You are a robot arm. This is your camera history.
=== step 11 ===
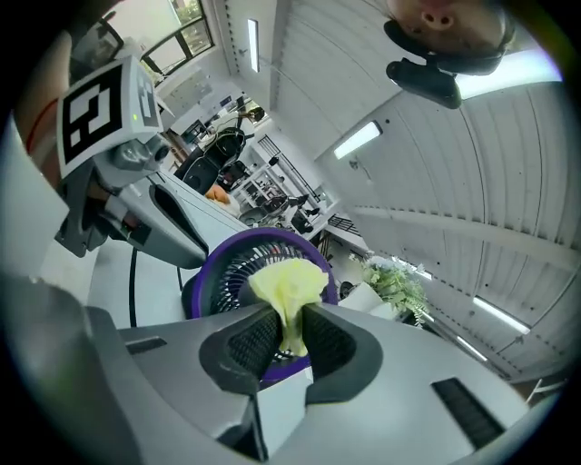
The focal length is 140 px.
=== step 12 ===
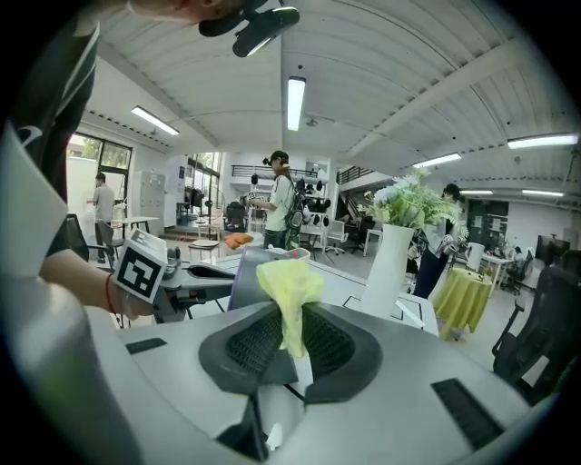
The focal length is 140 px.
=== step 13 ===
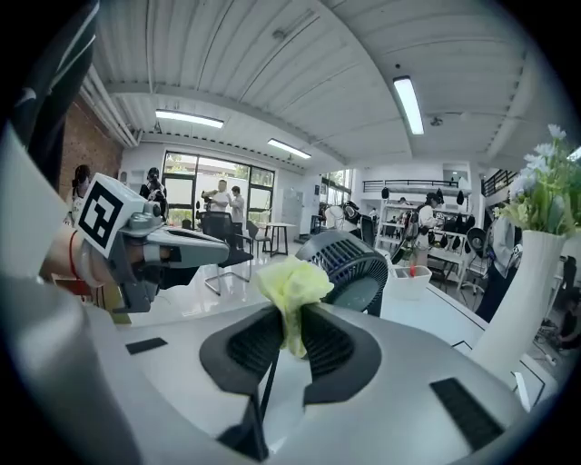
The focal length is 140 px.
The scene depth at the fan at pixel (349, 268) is 0.5 ft.
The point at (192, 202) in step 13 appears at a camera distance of 10.7 ft.
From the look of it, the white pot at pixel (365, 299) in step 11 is 1.0 ft from the camera.
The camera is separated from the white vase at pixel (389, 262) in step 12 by 0.9 ft.
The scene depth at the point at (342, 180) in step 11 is 11.4 ft.
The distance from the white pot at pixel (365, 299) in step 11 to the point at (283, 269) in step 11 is 1.0 ft.
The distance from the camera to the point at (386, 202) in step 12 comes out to 0.9 ft.
